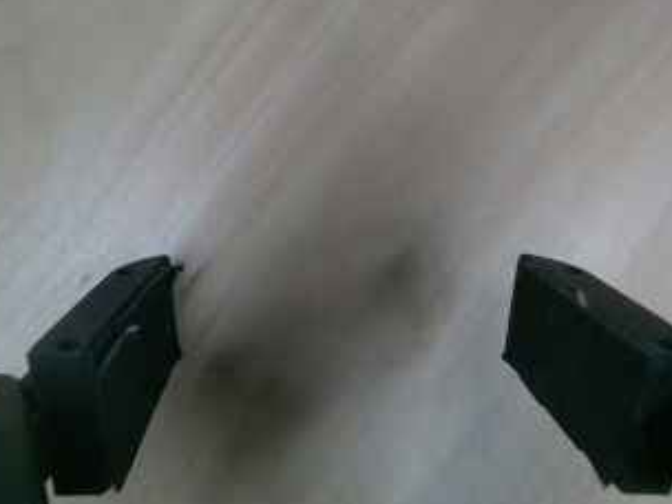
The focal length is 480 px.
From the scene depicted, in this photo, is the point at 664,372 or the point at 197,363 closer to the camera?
the point at 664,372

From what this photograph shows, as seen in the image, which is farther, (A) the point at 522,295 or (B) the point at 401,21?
(B) the point at 401,21

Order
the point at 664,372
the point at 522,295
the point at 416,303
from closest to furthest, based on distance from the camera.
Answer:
1. the point at 664,372
2. the point at 522,295
3. the point at 416,303

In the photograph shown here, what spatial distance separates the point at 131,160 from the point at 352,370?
0.071 m

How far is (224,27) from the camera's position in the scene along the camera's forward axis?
0.361 ft

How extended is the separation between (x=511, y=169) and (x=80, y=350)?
0.108 m

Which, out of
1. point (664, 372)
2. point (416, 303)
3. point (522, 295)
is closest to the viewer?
point (664, 372)

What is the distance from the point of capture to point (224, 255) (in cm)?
10.9

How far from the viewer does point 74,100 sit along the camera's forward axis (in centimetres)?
10.2

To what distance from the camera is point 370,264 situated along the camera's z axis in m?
0.117

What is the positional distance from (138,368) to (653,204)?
136 millimetres

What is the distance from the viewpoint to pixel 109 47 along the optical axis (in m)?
0.104

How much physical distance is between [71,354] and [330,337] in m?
0.065

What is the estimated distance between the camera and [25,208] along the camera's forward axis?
98mm

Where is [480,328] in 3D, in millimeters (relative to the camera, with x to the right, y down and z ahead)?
(36, 19, 123)

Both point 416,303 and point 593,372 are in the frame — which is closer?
point 593,372

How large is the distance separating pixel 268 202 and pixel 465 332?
0.058m

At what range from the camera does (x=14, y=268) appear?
9.7cm

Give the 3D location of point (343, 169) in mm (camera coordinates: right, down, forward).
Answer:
(2, -20, 116)

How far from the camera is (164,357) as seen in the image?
3.28 inches

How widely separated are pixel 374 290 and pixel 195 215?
0.046m

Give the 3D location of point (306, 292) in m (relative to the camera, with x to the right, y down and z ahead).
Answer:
(-0.007, 0.010, 0.114)

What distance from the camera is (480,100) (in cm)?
12.5
